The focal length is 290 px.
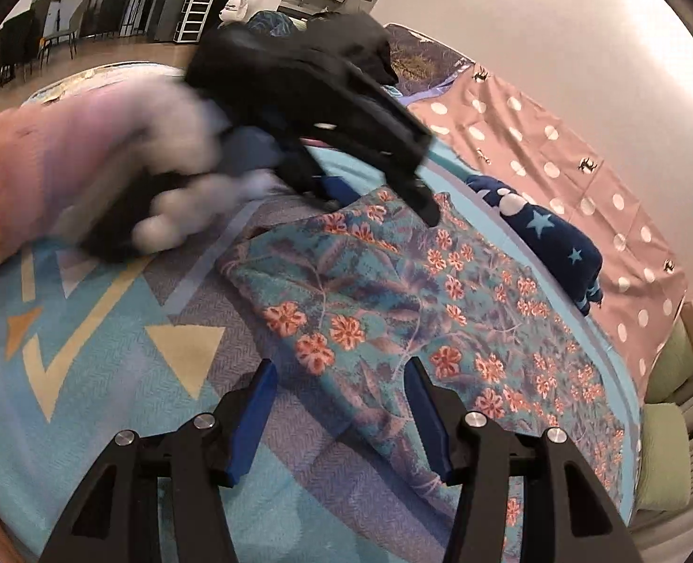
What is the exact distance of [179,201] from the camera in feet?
0.354

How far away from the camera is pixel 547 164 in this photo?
86.5cm

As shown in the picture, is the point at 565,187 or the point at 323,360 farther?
the point at 565,187

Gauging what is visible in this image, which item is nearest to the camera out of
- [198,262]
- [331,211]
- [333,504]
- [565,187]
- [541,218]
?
[333,504]

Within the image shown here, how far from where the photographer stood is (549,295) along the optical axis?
1.064ft

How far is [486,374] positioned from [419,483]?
0.077m

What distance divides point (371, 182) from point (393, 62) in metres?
1.218

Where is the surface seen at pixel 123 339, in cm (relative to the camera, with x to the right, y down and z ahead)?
(-9.6, 2.4, 9.6)

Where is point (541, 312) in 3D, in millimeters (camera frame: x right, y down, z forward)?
(218, 33, 269)

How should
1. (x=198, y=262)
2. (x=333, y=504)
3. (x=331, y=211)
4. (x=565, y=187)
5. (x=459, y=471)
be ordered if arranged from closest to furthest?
(x=459, y=471), (x=333, y=504), (x=198, y=262), (x=331, y=211), (x=565, y=187)

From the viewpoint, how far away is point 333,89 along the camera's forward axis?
0.335 feet

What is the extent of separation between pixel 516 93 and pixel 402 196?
129.3cm

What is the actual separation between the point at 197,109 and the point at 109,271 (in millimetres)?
90

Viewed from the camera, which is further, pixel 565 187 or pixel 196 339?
pixel 565 187

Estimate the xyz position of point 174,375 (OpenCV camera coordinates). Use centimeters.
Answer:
(-6.9, 3.7, 9.7)

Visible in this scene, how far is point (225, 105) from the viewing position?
0.364 ft

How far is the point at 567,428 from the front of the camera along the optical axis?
0.562 ft

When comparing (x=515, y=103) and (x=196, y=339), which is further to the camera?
(x=515, y=103)

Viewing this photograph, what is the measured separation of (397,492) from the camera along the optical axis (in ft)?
0.328

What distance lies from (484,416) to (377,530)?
0.068 m

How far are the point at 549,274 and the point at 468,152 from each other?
567 mm

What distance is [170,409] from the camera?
0.088 m

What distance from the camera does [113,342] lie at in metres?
0.092
